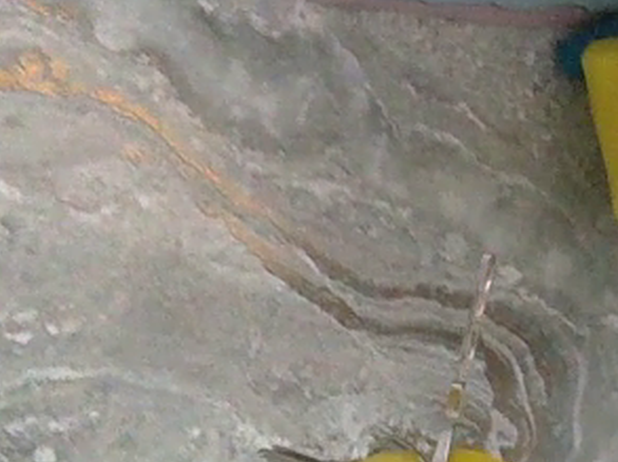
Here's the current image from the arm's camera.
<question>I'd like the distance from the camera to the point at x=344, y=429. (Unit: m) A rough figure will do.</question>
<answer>Approx. 0.15 m.</answer>
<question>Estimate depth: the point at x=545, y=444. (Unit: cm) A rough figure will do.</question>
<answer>Approx. 17 cm.</answer>
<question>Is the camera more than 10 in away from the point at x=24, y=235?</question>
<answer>No.</answer>
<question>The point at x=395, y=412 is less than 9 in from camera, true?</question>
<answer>Yes.</answer>
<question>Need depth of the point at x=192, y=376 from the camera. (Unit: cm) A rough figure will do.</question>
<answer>Approx. 13 cm.</answer>
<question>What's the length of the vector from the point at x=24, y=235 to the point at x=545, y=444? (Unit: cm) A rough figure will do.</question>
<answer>Approx. 11 cm.</answer>
